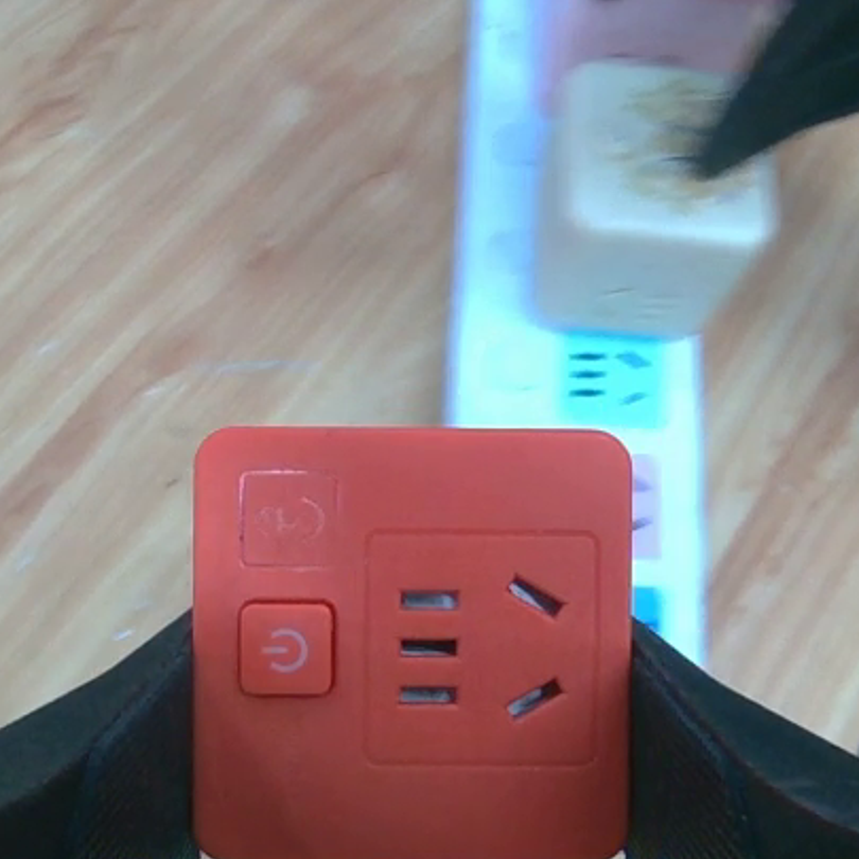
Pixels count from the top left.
If image x increased to the left instead, would the x of the beige cube at pixel <654, 232> minus the x of the plug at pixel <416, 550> be positive or negative?
Answer:
Negative
Suppose you tipped the photo onto its side so its top edge faced right. Which of the plug or the long white power strip would sit nearer the left edge?
Answer:
The plug
In the camera image, the plug is present on which side of the beige cube at pixel <654, 232>: left or right?
Answer:
Left
Would `dist(the plug) > dist(the long white power strip)` evaluate to true, with dist measured from the camera?
Answer:
No
Suppose a laser rangefinder on the camera measures both. Which reflection returns sooner, the beige cube at pixel <654, 232> or the plug?
Answer:
The plug
